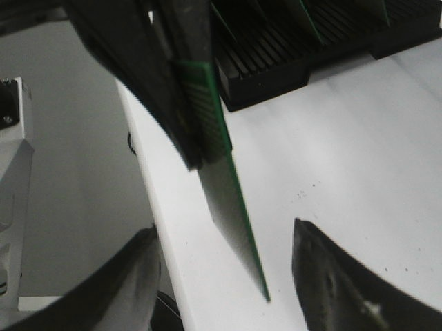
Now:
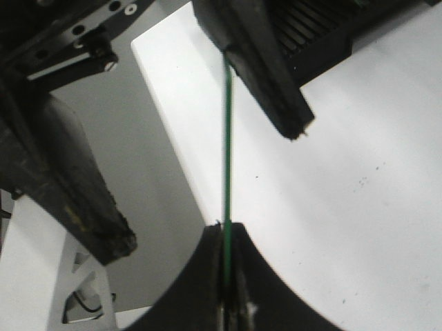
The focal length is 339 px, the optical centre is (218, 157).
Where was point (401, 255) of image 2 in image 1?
hidden
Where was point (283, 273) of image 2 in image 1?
[220, 264]
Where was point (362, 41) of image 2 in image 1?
[318, 75]
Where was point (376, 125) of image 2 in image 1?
[318, 148]
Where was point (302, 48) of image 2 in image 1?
[269, 68]
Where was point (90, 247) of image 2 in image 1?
moved
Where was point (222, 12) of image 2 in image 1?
moved
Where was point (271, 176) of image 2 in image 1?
hidden
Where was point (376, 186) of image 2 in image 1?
[311, 200]
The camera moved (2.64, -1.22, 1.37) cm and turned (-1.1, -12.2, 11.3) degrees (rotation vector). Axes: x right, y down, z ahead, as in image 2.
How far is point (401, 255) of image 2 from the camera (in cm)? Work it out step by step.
Same point in image 1: hidden, so can't triangulate
Depth: about 22.6 cm
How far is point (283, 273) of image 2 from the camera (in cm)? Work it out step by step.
Same point in image 1: (220, 264)
Lens distortion: small
With the camera's turn undone = (220, 264) rotated by (1.1, 12.2, -11.3) degrees = (314, 250)
Shift in x = 314 - 283 = 31 px
Pixels from centre = 314 - 218 = 96 px
Depth = (focal length * move right - pixels from centre * move ahead) / shift = (339 * 2.64 - 96 * 1.37) / 31 = (894.96 - 131.52) / 31 = 763.44 / 31 = 24.6 cm
